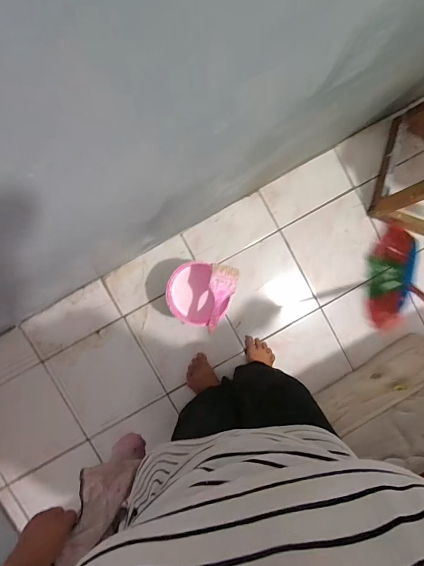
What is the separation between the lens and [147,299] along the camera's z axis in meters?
1.044

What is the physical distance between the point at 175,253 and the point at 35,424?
0.664 m

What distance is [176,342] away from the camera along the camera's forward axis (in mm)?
1051

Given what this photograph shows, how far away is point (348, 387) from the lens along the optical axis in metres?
1.027

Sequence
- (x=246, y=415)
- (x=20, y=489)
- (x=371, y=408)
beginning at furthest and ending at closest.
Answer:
(x=20, y=489) → (x=371, y=408) → (x=246, y=415)

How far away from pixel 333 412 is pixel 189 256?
2.037ft

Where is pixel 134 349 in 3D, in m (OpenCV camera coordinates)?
(-0.241, 0.208, 1.039)

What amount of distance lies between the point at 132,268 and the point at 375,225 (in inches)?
30.44

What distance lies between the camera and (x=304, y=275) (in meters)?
1.064

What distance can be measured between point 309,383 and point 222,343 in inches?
12.43

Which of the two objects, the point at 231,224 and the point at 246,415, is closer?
the point at 246,415

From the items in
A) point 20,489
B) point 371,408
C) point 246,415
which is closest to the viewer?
point 246,415

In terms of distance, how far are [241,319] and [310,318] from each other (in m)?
0.223

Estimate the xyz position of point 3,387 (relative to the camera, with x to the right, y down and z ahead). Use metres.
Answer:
(-0.604, 0.303, 0.975)

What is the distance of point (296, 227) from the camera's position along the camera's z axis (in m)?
1.056

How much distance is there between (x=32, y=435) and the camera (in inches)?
39.31

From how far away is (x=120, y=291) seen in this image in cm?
104.2

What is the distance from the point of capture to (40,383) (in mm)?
1009

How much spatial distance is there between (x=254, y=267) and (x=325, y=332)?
309 millimetres

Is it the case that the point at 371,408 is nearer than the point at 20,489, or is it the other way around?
the point at 371,408

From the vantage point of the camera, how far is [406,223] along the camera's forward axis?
100.7 cm

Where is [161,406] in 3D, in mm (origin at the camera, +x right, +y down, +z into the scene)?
(-157, 383, 1029)
